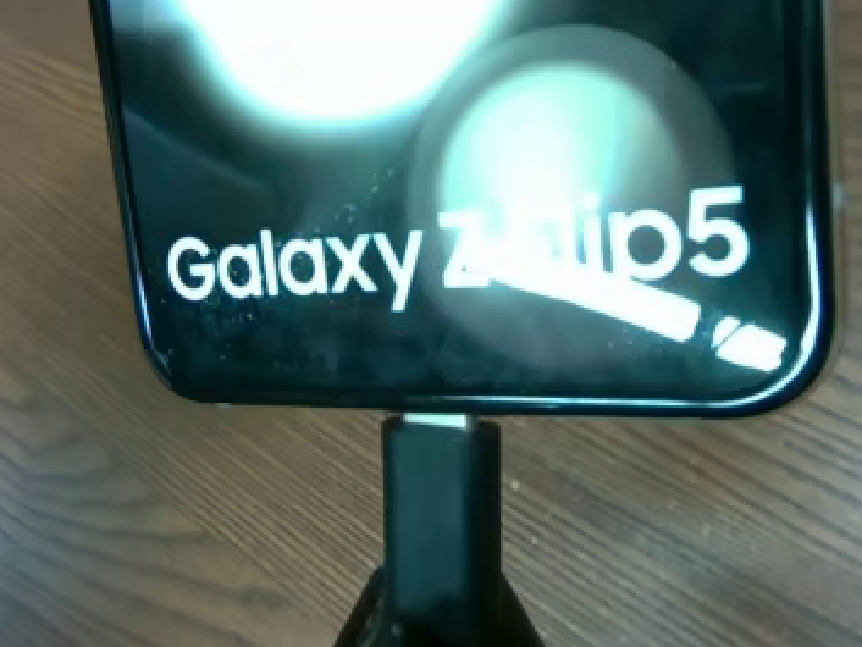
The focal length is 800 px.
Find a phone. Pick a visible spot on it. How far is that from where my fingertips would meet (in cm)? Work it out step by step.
Where the fingertips would meet: at (458, 606), depth: about 9.5 cm
Phone: at (470, 91), depth: about 6.7 cm
Forward = object depth - fingertip depth = 6.7 - 9.5 = -2.8 cm
Right of the fingertips: about 0.1 cm
Down from the fingertips: about -5.4 cm
Total distance = sqrt(forward^2 + right^2 + down^2) = sqrt((-2.8)^2 + 0.1^2 + (-5.4)^2) = 6.1 cm
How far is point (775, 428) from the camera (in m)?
0.25
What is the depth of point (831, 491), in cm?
23.6
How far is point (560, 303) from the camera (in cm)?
6.6
